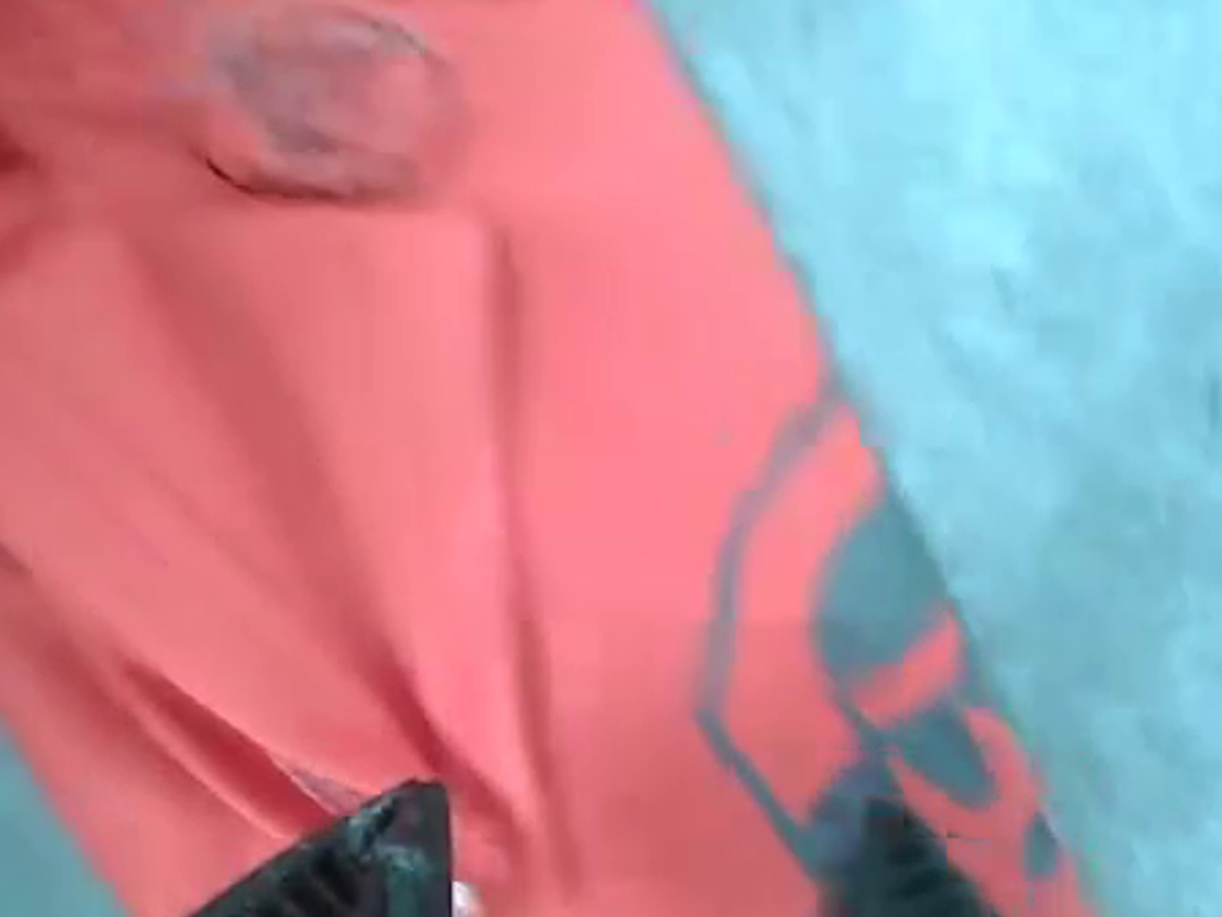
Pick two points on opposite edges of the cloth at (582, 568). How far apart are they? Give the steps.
Real span ~ 13.1 cm
Edge pixels: (123, 897), (833, 389)
Span in pixels = sqrt((833 - 123)**2 + (897 - 389)**2) = 873 px
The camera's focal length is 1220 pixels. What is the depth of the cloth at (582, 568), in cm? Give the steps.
Depth = focal length * real span / span in pixels = 1220 * 13.1 / 873 = 18.3 cm
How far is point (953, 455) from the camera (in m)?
0.181
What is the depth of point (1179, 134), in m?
0.170
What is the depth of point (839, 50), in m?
0.163
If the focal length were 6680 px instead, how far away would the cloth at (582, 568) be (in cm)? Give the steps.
Depth = focal length * real span / span in pixels = 6680 * 13.1 / 873 = 100.2 cm
